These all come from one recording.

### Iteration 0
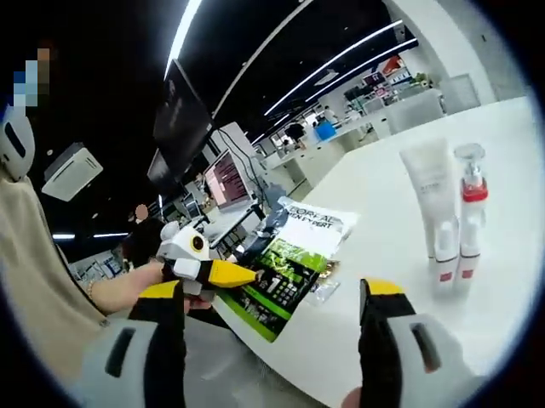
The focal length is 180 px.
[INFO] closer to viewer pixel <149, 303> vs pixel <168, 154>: Pixel <149, 303>.
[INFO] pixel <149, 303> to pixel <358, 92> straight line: 561.2 cm.
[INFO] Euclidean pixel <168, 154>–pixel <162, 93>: 36.1 cm.
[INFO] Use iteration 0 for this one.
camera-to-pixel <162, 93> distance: 56.1 cm.

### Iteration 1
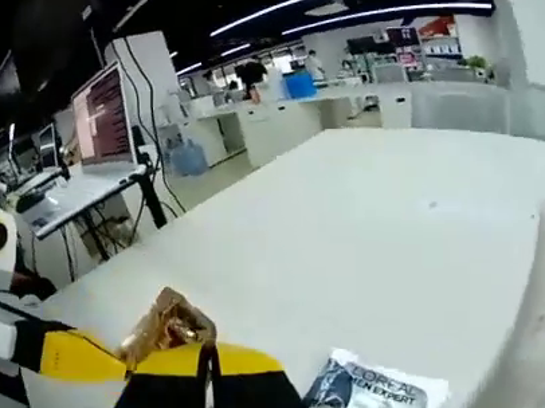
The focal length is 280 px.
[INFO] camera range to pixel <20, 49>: 47.2 cm.
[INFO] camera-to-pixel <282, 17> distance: 481.6 cm.
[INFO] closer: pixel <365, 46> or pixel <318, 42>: Pixel <365, 46>.
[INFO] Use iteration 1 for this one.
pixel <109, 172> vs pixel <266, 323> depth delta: 28.3 cm.
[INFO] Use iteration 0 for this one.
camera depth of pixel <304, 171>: 318.8 cm.
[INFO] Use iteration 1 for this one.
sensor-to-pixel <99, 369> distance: 10.4 cm.
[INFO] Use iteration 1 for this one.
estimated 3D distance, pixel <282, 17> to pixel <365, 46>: 173.1 cm.
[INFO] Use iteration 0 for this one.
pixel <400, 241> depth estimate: 26.7 cm.
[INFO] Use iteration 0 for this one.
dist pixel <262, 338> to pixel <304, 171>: 310.4 cm.
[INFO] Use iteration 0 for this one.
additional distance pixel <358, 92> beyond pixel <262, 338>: 363.7 cm.
